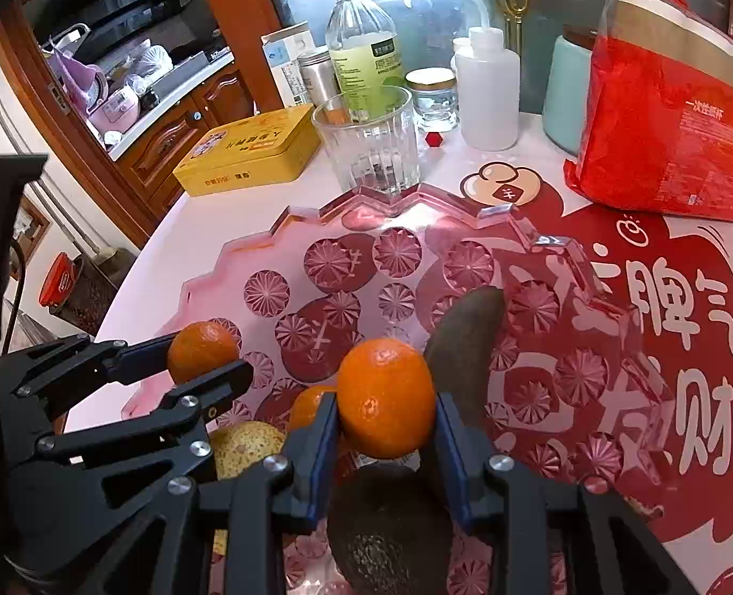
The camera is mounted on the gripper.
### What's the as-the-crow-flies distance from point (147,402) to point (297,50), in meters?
0.425 m

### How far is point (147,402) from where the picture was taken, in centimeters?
15.6 cm

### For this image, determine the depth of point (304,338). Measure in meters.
0.207 m

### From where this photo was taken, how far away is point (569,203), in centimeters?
23.9 cm

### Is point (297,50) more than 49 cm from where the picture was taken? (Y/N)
N

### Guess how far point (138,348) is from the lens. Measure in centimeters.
13.2 cm

